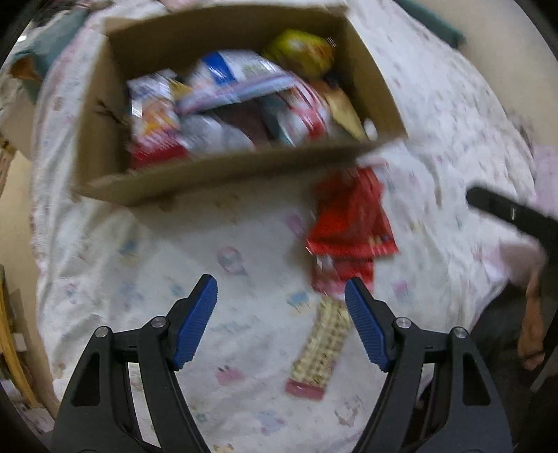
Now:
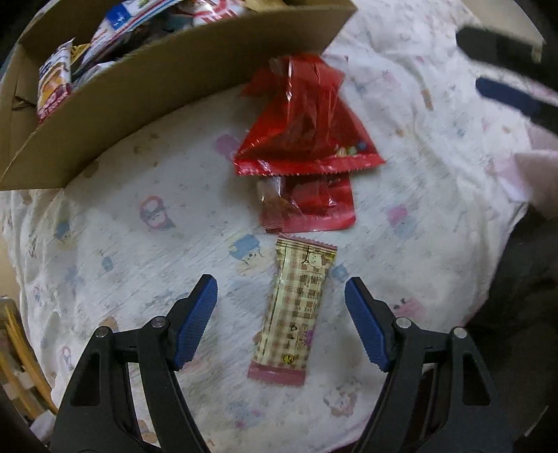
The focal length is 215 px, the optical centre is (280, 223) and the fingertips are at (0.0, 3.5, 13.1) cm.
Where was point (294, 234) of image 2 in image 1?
[333, 295]
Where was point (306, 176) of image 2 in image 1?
[347, 256]
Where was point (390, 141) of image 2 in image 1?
[404, 235]
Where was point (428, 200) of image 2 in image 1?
[423, 279]
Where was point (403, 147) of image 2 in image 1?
[412, 239]
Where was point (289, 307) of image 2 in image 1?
[324, 342]
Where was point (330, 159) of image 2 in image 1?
[364, 246]
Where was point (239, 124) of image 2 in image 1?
[304, 205]
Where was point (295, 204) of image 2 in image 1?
[337, 275]
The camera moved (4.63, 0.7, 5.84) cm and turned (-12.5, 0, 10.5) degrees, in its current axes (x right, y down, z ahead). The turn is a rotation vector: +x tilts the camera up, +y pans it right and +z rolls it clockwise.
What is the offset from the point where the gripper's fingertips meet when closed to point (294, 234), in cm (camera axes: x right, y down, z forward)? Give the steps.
Match in image 1: (333, 295)
Lens distortion: too large to triangulate
Depth by eye: about 13.6 cm
Right of the camera = (x - centre x) * depth / focal length = (294 - 280) * 13.6 / 215 = 0.9 cm
Down from the camera = (y - centre y) * depth / focal length = (234 - 223) * 13.6 / 215 = 0.7 cm
From the fingertips = (right, down, depth) - fingertips = (0.9, 0.7, 13.6) - (0.0, 3.5, 13.1) = (0.9, -2.8, 0.5) cm
Would the fingertips close on that exact spot? no
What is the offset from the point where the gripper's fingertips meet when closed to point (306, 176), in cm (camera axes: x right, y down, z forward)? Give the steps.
Match in image 1: (347, 256)
Lens distortion: too large to triangulate
Depth by eye: about 13.9 cm
Right of the camera: about 1.7 cm
Down from the camera: about -3.2 cm
From the fingertips = (right, down, depth) - fingertips = (1.7, -3.2, 13.9) - (0.0, 3.5, 13.1) = (1.7, -6.7, 0.8) cm
Would the fingertips close on that exact spot? no
